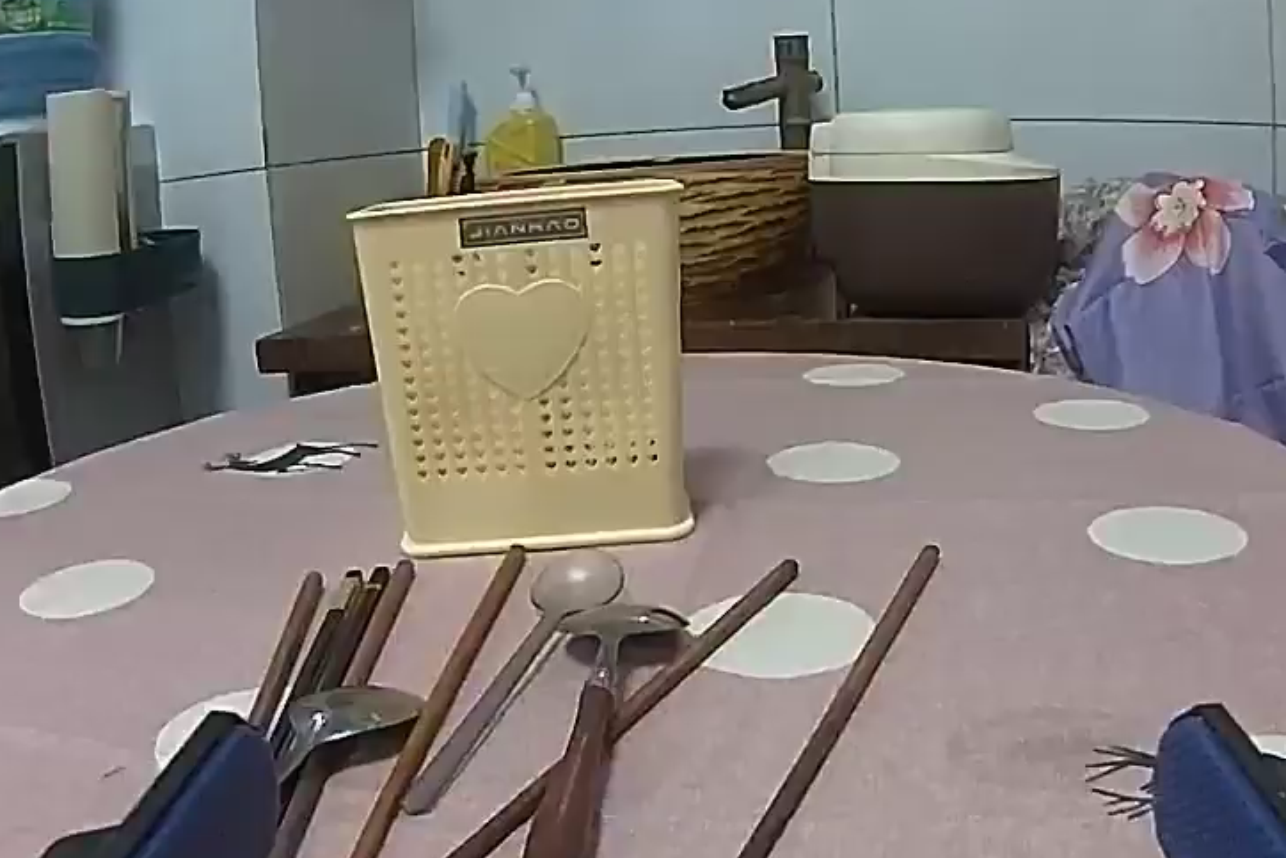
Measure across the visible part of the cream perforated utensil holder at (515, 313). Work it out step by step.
True span ≈ 13.1 cm
Edges: (378, 377), (680, 358)
Span in the image = sqrt((680 - 378)^2 + (377 - 358)^2) = 303 px
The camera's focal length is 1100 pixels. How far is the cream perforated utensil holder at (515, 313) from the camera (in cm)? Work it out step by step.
Distance from the camera = focal length * true span / span in the image = 1100 * 13.1 / 303 = 47.6 cm
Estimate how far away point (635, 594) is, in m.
0.431
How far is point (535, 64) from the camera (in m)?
1.453
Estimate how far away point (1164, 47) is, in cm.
130.0
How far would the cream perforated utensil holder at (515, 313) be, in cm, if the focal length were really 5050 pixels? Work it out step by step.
Distance from the camera = focal length * true span / span in the image = 5050 * 13.1 / 303 = 218.3 cm
